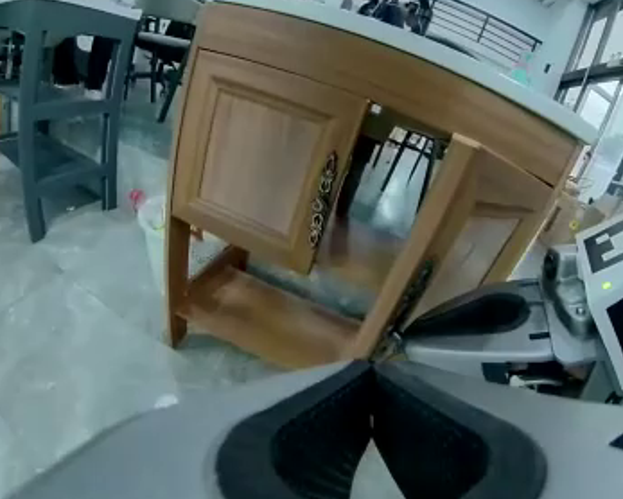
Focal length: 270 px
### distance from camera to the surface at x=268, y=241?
approx. 43.9 cm

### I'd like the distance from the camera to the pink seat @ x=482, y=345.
not visible

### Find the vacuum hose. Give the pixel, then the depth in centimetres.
not in view

